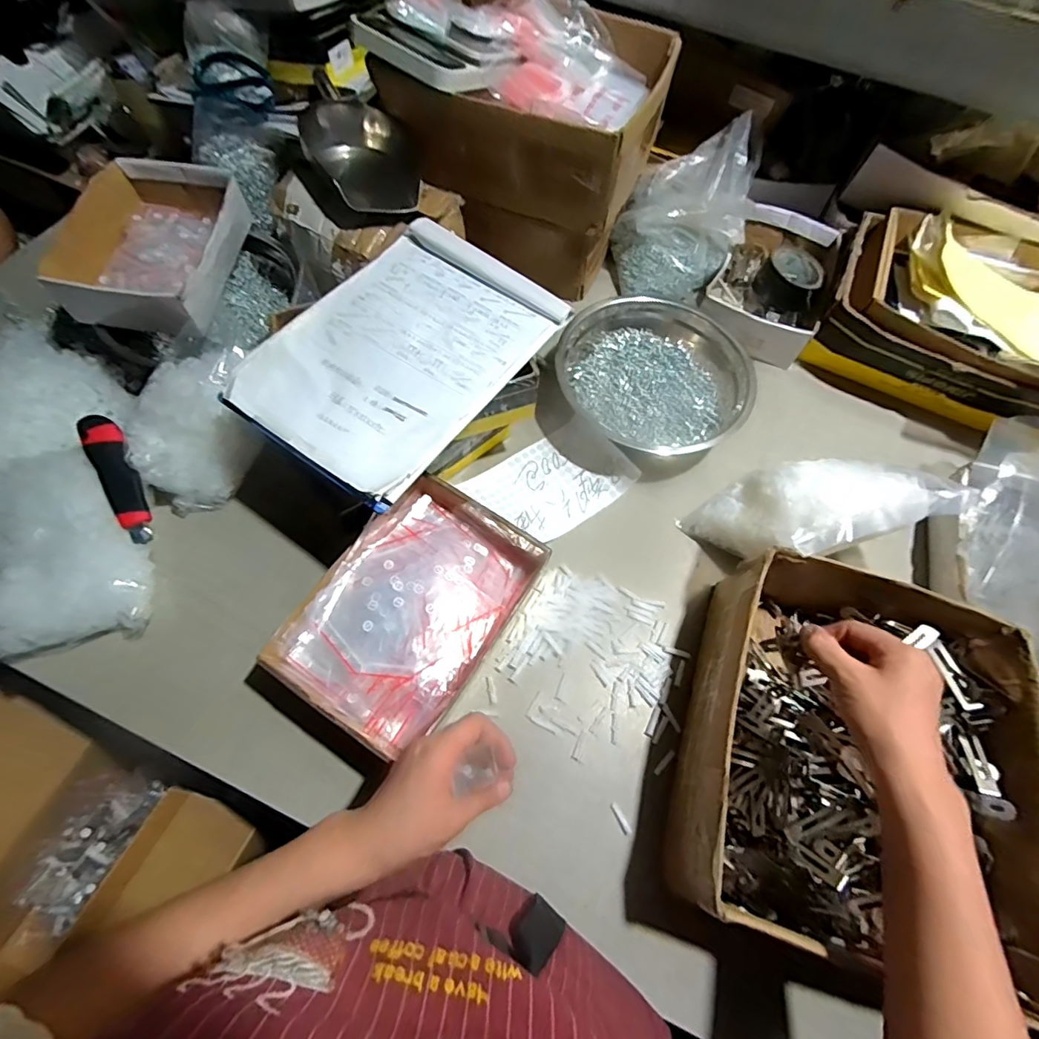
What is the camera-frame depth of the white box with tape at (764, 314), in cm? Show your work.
Edges: (817, 220), (748, 355)
Physical size parallel to the image plane ≈ 23.0 cm
Size in pixels = sqrt((817 - 748)^2 + (355 - 220)^2) = 152 px
Focal length ≈ 500 px
Distance = focal length * physical size / size in pixels = 500 * 23.0 / 152 = 75.7 cm
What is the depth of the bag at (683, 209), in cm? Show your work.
Edges: (721, 129), (692, 303)
Physical size parallel to the image plane ≈ 25.9 cm
Size in pixels = sqrt((721 - 692)^2 + (303 - 129)^2) = 176 px
Distance = focal length * physical size / size in pixels = 500 * 25.9 / 176 = 73.6 cm
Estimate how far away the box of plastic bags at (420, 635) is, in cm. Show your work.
Edges: (481, 504), (324, 715)
Physical size parallel to the image plane ≈ 27.6 cm
Size in pixels = sqrt((481 - 324)^2 + (715 - 504)^2) = 263 px
Distance = focal length * physical size / size in pixels = 500 * 27.6 / 263 = 52.5 cm
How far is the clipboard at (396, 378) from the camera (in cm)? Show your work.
Edges: (488, 254), (298, 457)
Physical size parallel to the image plane ≈ 28.4 cm
Size in pixels = sqrt((488 - 298)^2 + (457 - 254)^2) = 278 px
Distance = focal length * physical size / size in pixels = 500 * 28.4 / 278 = 51.1 cm
